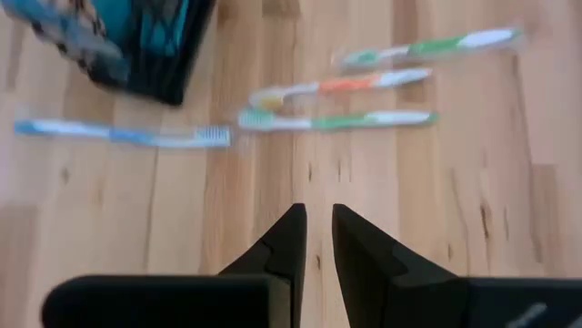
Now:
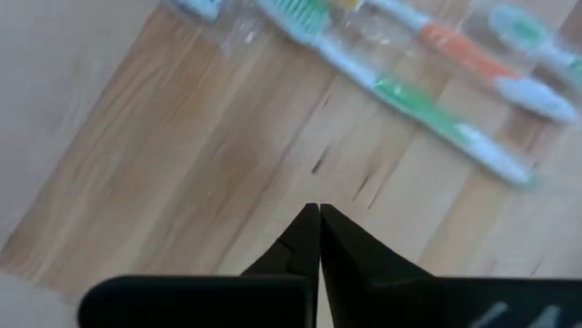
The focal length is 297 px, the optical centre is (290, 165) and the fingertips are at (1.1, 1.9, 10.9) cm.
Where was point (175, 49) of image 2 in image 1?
[222, 164]
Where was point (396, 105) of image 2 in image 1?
[326, 127]
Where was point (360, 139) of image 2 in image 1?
[323, 152]
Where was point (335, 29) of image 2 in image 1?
[279, 116]
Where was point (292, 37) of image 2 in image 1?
[264, 131]
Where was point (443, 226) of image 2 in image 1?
[400, 168]
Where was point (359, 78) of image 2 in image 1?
[303, 127]
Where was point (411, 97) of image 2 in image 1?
[331, 119]
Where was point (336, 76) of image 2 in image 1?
[294, 133]
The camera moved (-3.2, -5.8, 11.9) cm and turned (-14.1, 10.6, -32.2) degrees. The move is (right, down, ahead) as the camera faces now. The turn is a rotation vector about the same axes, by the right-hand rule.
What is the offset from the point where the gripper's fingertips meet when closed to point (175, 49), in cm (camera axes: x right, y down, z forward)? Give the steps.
Same point in image 1: (222, 164)
Lens distortion: small
Corrected for the turn = (222, 164) rotated by (14.1, -10.6, 32.2) degrees = (193, 34)
Shift in x = 193 − 175 = 18 px
Pixels from centre = 193 − 290 = -97 px
Depth = (focal length × move right − pixels from centre × move ahead) / shift = (297 × (-3.2) − (-97) × 11.9) / 18 = (-950.4 − (-1154.3)) / 18 = 203.9 / 18 = 11.3 cm
Right of the camera = (x − centre x) × depth / focal length = (175 − 290) × 11.3 / 297 = -4.4 cm
Down from the camera = (y − centre y) × depth / focal length = (49 − 165) × 11.3 / 297 = -4.4 cm
From the fingertips = (right, down, depth) − fingertips = (-4.4, -4.4, 11.3) − (1.1, 1.9, 10.9) = (-5.5, -6.3, 0.4) cm
Is that point where the fingertips would close? no
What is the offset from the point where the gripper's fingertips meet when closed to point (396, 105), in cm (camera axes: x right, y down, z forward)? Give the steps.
Same point in image 1: (326, 127)
Lens distortion: small
Corrected for the turn = (326, 127) rotated by (14.1, -10.6, 32.2) degrees = (310, 65)
Shift in x = 310 − 396 = -86 px
Pixels from centre = 310 − 290 = 20 px
Depth = (focal length × move right − pixels from centre × move ahead) / shift = (297 × (-3.2) − 20 × 11.9) / (-86) = (-950.4 − 238) / (-86) = -1188.4 / (-86) = 13.8 cm
Right of the camera = (x − centre x) × depth / focal length = (396 − 290) × 13.8 / 297 = 4.9 cm
Down from the camera = (y − centre y) × depth / focal length = (105 − 165) × 13.8 / 297 = -2.8 cm
From the fingertips = (right, down, depth) − fingertips = (4.9, -2.8, 13.8) − (1.1, 1.9, 10.9) = (3.8, -4.7, 2.9) cm
Is that point where the fingertips would close? no
